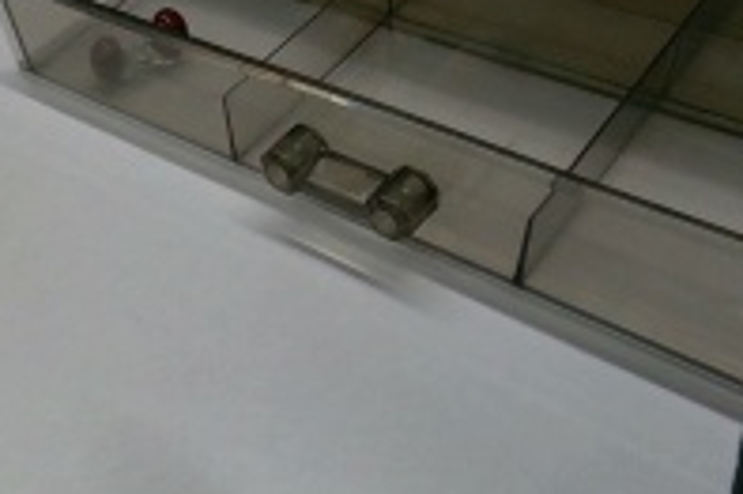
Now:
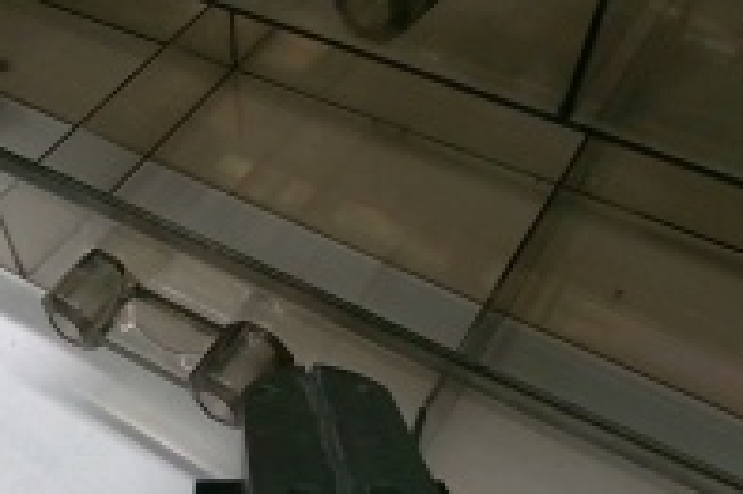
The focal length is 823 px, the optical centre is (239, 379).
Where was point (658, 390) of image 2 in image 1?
out of view
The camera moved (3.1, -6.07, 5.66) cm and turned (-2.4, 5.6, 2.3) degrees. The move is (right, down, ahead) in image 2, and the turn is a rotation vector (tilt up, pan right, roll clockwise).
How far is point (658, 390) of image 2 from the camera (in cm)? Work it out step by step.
Same point in image 1: out of view, so can't triangulate
Depth ≈ 12.3 cm
